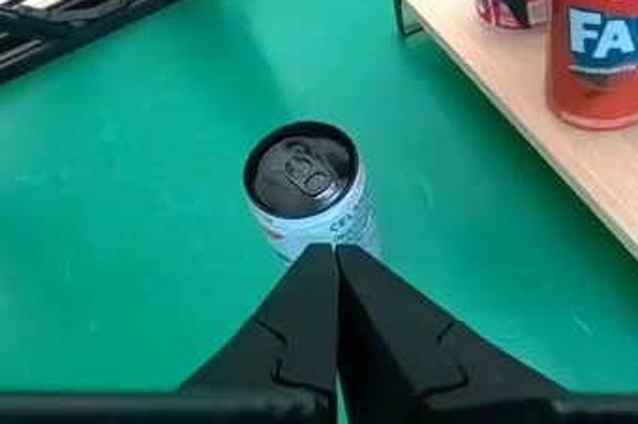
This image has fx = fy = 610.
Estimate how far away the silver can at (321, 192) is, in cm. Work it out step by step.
True size ≈ 5.2 cm
Opposite edges: (252, 208), (364, 183)
Apparent size = √((364 − 252)² + (208 − 183)²) = 115 px
Distance = focal length × true size ÷ apparent size = 610 × 5.2 ÷ 115 = 27.6 cm
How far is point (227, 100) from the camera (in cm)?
55.2
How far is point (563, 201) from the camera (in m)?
0.41
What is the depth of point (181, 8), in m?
0.65
